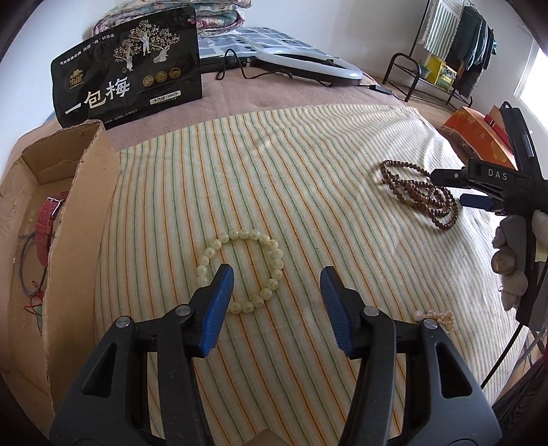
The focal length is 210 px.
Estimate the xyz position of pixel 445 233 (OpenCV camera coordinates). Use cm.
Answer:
(19.5, 1.9, 18.3)

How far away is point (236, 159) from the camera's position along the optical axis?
0.647 feet

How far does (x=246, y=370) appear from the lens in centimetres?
10.4

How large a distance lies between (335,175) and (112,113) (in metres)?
0.312

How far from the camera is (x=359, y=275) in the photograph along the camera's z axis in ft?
0.486

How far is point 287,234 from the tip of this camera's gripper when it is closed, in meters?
0.037

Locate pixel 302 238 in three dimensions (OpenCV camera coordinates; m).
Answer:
(0.021, 0.017, 0.159)

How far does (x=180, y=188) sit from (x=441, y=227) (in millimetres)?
267

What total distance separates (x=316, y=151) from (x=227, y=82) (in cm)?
22.8

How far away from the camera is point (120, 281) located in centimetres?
12.0

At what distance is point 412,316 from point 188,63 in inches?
15.16

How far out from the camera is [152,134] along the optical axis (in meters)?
0.215

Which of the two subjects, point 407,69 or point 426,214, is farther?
point 407,69

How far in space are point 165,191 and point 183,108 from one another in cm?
16.0

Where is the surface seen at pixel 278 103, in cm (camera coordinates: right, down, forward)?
(0.5, -16.6, 27.9)

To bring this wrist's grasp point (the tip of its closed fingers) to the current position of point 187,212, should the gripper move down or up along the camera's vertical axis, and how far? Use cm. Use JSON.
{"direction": "up", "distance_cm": 3.8}

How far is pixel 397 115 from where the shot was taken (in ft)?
1.063

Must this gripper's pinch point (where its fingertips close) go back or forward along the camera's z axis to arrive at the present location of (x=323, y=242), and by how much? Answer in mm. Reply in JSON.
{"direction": "forward", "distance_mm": 29}

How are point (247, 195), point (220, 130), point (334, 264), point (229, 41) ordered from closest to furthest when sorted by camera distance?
point (334, 264) < point (247, 195) < point (220, 130) < point (229, 41)

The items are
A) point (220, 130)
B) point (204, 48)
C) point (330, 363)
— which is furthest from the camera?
point (204, 48)

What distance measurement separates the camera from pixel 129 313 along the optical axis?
0.109 m

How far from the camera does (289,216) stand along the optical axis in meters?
0.168

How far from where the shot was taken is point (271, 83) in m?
0.322

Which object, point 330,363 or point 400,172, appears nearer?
point 330,363

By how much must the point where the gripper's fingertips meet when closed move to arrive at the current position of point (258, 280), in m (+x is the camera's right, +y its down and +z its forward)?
(-0.011, 0.008, 0.007)

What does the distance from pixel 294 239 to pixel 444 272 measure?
16.0 centimetres
